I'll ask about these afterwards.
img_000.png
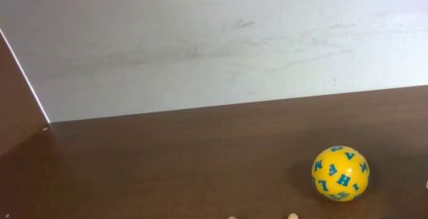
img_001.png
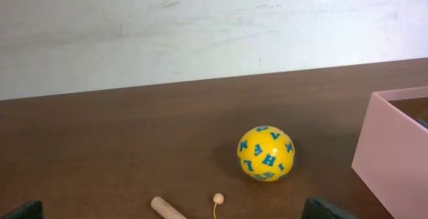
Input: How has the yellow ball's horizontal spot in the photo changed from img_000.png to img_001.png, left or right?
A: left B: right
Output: A
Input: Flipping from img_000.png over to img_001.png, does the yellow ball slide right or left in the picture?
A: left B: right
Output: A
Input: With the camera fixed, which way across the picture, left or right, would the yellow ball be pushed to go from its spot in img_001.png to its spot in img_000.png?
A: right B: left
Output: A
